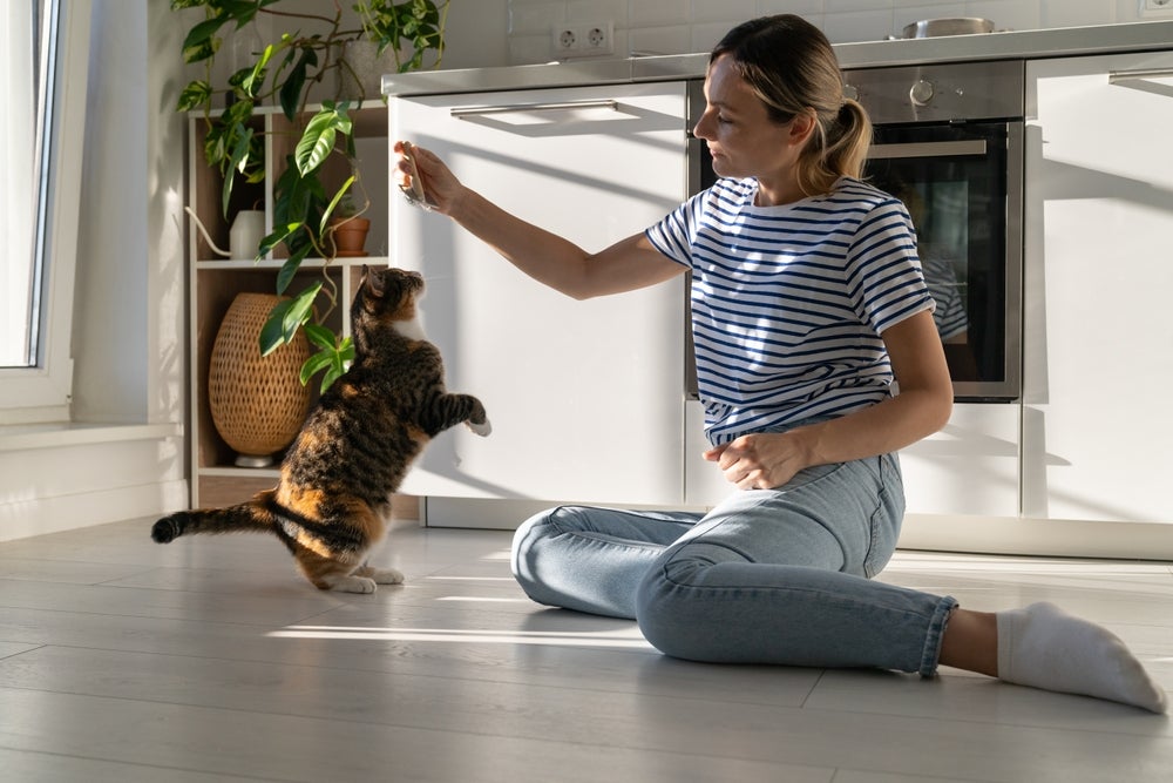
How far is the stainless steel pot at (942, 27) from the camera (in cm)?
291.0
